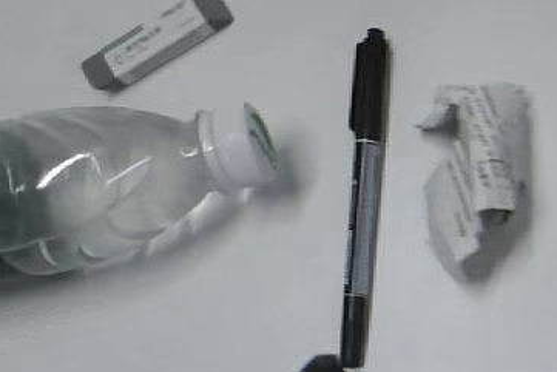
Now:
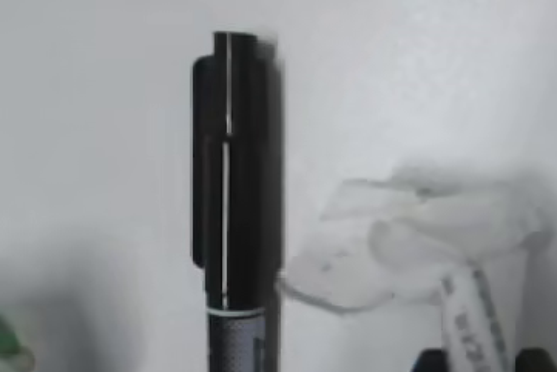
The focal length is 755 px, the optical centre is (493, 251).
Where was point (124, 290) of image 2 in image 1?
[313, 146]
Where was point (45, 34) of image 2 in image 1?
[292, 38]
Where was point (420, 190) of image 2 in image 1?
[452, 93]
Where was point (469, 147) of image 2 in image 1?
[474, 77]
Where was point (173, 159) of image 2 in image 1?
[342, 87]
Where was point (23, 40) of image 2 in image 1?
[282, 41]
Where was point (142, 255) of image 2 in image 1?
[323, 129]
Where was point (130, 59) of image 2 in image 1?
[328, 47]
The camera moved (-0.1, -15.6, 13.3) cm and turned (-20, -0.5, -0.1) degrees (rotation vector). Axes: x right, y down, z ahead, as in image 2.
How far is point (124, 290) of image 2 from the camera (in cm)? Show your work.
Same point in image 1: (313, 146)
Lens distortion: small
Corrected for the turn = (313, 146) rotated by (20, 0.5, 0.1) degrees = (299, -149)
Shift in y = -149 - 290 = -439 px
Pixels from centre = -149 - 251 = -400 px
Depth = (focal length × move down - pixels from centre × move ahead) / shift = (755 × (-15.6) - (-400) × 13.3) / (-439) = (-11778 - (-5320)) / (-439) = -6458 / (-439) = 14.7 cm
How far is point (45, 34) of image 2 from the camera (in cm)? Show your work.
Same point in image 1: (292, 38)
Lens distortion: small
Corrected for the turn = (292, 38) rotated by (20, 0.5, 0.1) degrees = (263, -292)
Shift in y = -292 - 34 = -326 px
Pixels from centre = -292 - 251 = -543 px
Depth = (focal length × move down - pixels from centre × move ahead) / shift = (755 × (-15.6) - (-543) × 13.3) / (-326) = (-11778 - (-7221.9)) / (-326) = -4556.1 / (-326) = 14.0 cm
